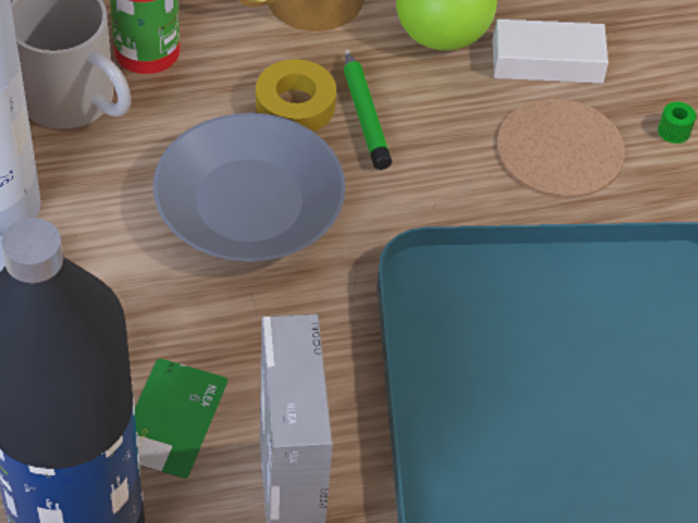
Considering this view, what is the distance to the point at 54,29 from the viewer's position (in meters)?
1.31

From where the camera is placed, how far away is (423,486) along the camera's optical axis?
3.679ft

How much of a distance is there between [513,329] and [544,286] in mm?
47

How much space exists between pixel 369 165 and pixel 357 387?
0.676 feet

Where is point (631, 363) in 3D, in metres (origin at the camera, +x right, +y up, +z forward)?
(0.201, -0.073, 1.191)

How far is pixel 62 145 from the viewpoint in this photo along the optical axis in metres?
1.29

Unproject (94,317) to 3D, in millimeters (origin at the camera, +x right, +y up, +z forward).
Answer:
(-135, -30, 882)

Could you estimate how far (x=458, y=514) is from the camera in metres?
1.11

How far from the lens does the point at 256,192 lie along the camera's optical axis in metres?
1.27

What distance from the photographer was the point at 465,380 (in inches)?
46.25

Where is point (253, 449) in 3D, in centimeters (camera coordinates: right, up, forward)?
(-6.5, -12.8, 113.5)

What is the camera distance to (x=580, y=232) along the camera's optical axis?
124.5cm

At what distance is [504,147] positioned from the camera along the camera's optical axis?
4.288 feet

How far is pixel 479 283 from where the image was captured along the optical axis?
1227 millimetres
